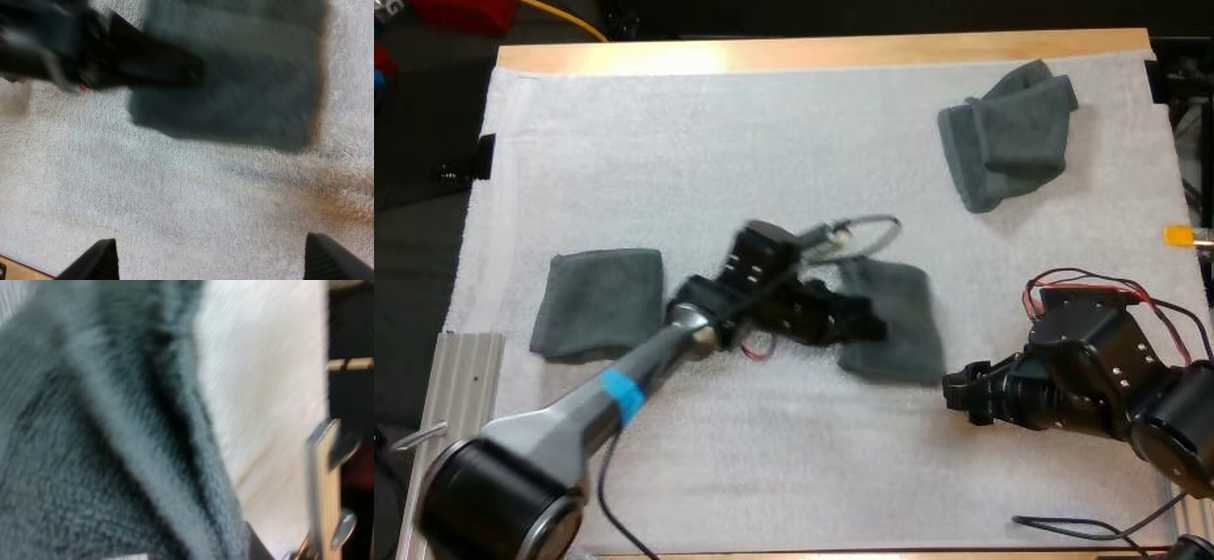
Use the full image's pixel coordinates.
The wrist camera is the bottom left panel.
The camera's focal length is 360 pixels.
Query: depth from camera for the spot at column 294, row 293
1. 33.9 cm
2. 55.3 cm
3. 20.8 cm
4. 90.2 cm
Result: 1
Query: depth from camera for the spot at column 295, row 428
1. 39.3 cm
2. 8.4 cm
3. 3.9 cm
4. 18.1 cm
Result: 1
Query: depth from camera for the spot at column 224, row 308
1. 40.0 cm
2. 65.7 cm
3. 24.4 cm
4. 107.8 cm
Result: 3
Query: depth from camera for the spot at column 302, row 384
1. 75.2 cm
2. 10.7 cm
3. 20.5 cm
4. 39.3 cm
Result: 4
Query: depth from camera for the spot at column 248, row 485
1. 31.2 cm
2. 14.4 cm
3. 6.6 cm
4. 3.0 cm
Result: 1
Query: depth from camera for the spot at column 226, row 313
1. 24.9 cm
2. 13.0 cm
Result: 1
